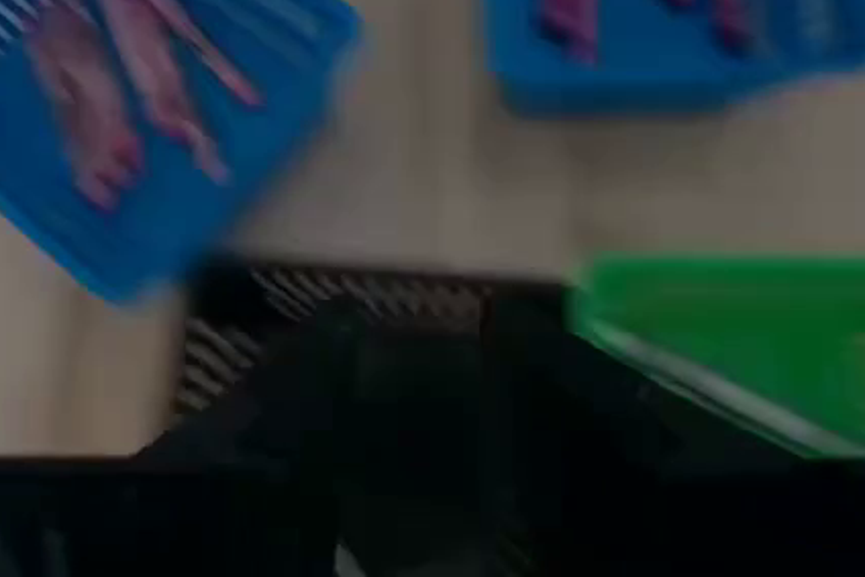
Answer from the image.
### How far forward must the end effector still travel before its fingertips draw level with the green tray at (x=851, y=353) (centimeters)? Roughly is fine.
9 cm.

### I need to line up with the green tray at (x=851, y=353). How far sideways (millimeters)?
Right by 150 mm.

